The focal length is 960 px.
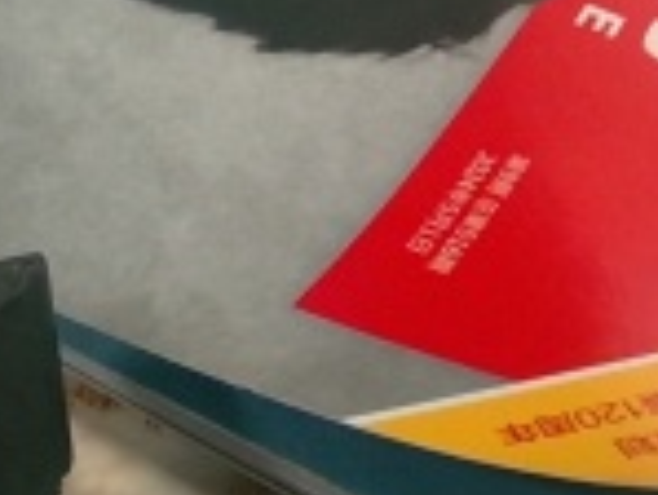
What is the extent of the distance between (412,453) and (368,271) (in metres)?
0.018

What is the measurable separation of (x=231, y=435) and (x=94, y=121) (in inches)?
1.69

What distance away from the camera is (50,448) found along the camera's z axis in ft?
0.277

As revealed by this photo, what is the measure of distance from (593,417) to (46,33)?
0.284ft

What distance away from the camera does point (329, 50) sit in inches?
4.99

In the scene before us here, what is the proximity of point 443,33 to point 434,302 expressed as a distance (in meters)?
0.042

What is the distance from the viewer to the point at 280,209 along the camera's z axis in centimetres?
10.6

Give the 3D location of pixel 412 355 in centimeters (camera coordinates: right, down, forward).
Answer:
(0.9, 1.1, 10.0)

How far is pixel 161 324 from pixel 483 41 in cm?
5.9

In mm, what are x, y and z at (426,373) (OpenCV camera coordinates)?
(10, 13, 100)

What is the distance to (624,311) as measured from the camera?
0.101 m

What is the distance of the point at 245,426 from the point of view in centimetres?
8.7

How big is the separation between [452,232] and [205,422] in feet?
0.117

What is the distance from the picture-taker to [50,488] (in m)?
0.085

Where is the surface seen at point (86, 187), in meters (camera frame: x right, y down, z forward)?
(-0.025, -0.006, 0.105)

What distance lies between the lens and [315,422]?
0.291ft

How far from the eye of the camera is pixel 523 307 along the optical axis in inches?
4.06

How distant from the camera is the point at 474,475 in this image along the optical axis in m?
0.092
